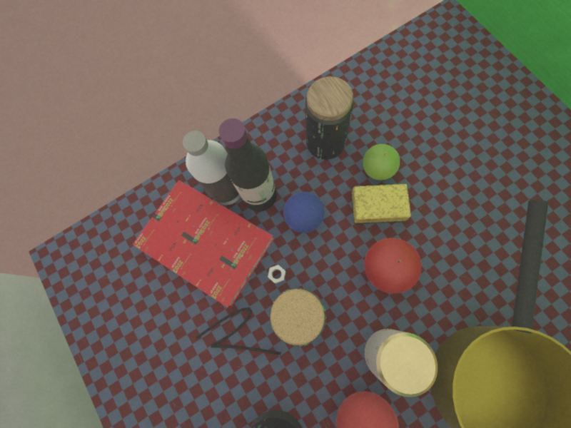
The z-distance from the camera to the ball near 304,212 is 0.540 metres.
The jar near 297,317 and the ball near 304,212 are 0.160 metres apart.
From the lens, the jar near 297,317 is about 0.456 metres away.
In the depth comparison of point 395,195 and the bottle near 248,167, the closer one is the bottle near 248,167.
